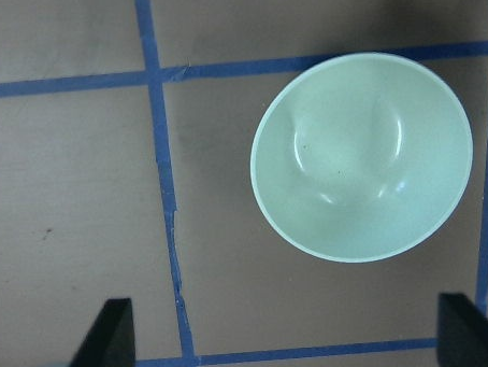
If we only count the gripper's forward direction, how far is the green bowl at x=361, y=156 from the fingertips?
0.201 m or so.
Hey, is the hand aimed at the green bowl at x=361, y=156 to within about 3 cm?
No.
